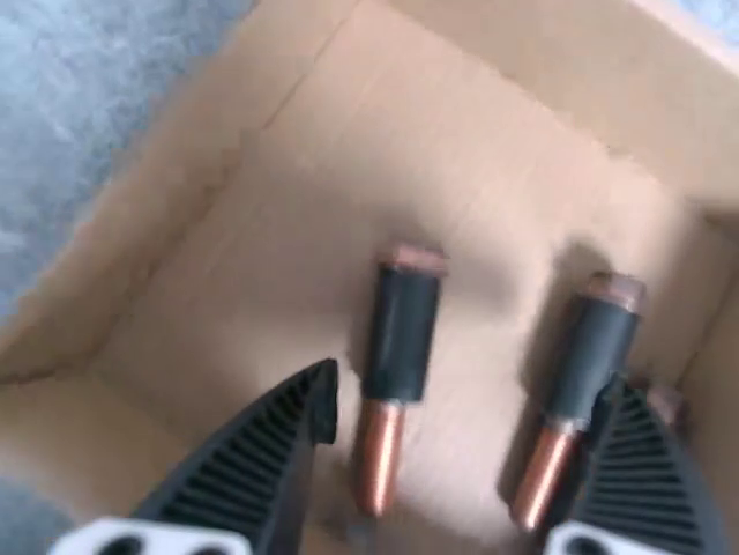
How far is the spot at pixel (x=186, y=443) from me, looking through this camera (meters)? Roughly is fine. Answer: 0.14 m
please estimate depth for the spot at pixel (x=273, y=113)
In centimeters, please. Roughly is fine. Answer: 15 cm
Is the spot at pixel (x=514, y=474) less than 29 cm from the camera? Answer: yep
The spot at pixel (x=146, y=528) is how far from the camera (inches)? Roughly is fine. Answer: 3 in
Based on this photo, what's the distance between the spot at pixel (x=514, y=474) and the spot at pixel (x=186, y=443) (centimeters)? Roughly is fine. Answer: 9 cm
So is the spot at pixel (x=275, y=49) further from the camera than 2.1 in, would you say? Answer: yep
